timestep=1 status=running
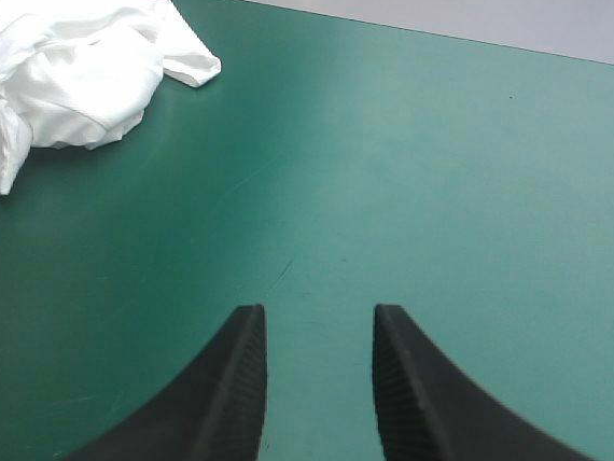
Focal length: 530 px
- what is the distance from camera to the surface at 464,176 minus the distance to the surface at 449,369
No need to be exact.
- 34 cm
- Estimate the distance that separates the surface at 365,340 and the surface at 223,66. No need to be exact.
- 34 cm
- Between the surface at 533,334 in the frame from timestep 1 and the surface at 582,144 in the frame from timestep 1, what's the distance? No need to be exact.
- 23 cm
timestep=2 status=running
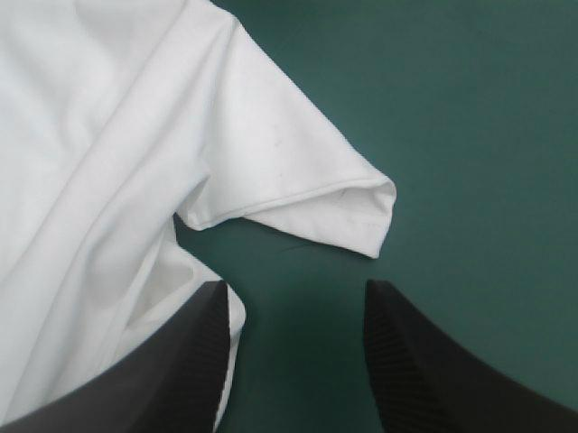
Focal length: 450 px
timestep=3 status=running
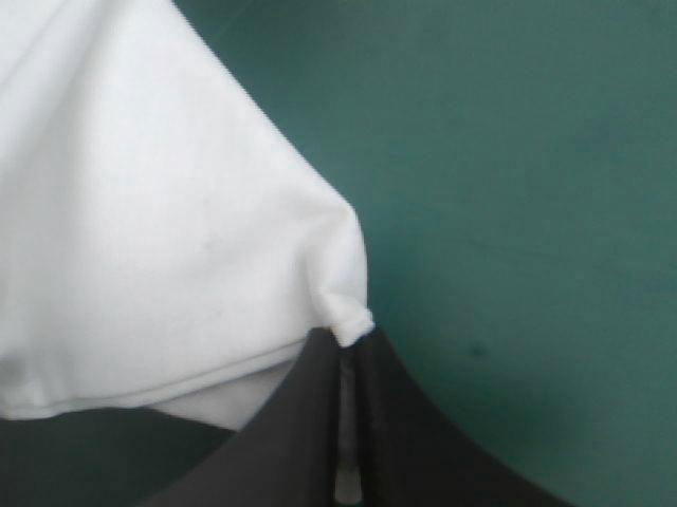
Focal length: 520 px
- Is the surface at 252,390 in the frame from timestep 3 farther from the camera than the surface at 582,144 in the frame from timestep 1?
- No
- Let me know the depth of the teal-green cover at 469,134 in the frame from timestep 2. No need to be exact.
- 23 cm
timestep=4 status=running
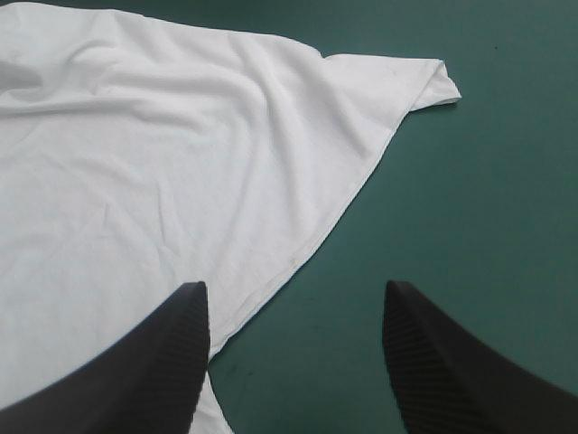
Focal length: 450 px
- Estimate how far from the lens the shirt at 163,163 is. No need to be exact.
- 41 cm
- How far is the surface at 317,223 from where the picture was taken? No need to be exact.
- 38 cm
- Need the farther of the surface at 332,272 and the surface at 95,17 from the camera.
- The surface at 95,17
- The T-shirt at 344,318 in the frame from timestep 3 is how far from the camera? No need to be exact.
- 12 cm
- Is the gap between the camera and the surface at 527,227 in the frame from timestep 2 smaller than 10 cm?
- No
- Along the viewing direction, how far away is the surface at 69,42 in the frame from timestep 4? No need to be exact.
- 49 cm
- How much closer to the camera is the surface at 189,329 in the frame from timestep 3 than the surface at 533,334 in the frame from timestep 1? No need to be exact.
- 19 cm
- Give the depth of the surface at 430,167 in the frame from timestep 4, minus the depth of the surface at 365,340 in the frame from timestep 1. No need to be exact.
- 9 cm
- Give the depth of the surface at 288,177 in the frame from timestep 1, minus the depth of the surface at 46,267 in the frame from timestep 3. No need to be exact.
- 28 cm
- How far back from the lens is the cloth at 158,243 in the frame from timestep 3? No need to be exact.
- 13 cm
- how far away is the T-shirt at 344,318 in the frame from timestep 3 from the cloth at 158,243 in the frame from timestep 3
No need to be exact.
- 5 cm
